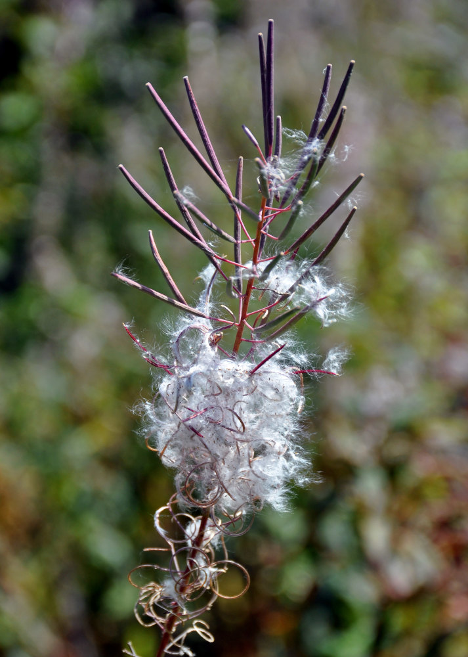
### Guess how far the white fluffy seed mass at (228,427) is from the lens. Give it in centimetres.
40.5 centimetres

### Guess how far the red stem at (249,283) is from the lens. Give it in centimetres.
40.3 centimetres

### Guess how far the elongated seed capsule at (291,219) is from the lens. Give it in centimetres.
37.3 centimetres

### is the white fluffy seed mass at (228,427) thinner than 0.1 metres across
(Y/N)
Y

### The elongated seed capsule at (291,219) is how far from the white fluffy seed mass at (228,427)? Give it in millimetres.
106 millimetres

